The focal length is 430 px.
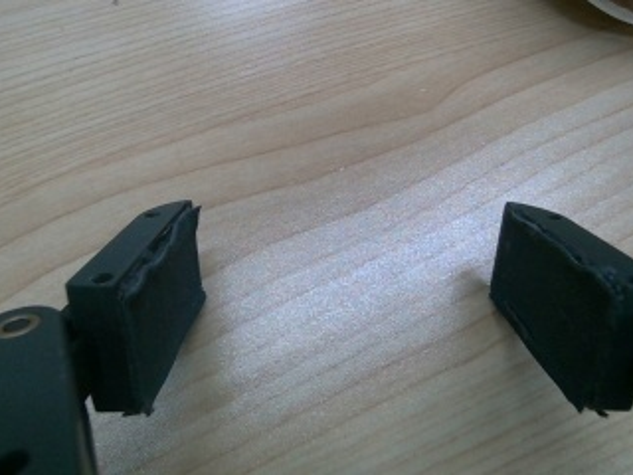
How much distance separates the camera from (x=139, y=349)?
64 mm

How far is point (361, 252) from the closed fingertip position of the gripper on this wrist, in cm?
1.1

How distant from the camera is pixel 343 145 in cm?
12.5

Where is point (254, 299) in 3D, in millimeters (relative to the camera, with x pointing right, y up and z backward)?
(-15, -15, -106)

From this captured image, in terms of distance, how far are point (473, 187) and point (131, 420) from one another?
103 mm

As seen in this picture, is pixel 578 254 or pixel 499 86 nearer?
pixel 578 254

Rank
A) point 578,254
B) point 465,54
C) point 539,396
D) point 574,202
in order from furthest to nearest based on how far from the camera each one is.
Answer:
point 465,54 > point 574,202 > point 539,396 > point 578,254

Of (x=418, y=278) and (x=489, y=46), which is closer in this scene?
(x=418, y=278)

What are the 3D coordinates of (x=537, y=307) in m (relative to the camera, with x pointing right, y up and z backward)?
(0.039, -0.013, -0.076)

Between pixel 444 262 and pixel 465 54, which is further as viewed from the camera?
pixel 465 54

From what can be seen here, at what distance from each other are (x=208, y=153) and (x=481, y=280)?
0.082 m

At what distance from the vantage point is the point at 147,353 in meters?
0.066

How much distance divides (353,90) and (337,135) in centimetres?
1.8

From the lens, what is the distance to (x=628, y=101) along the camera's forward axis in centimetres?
13.2

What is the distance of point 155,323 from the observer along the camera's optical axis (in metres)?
0.069

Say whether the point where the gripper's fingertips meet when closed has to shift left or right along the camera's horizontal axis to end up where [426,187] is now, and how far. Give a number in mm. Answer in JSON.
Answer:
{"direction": "right", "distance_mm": 25}

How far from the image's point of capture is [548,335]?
0.240ft

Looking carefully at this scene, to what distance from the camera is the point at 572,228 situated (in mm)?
75

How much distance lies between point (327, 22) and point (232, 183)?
70mm

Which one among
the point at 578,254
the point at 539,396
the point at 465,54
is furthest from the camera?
the point at 465,54

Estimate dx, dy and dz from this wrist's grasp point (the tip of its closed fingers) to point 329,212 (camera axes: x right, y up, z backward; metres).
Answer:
(-0.002, 0.002, -0.008)

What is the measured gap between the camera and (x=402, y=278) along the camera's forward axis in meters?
0.108

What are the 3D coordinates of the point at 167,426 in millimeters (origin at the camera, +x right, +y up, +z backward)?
(-33, -41, -94)

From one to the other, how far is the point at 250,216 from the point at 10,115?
82 mm

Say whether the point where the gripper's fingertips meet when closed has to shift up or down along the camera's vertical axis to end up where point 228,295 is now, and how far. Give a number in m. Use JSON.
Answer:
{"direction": "down", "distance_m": 0.019}

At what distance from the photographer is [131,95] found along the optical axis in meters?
0.132

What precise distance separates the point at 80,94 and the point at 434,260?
0.384 ft
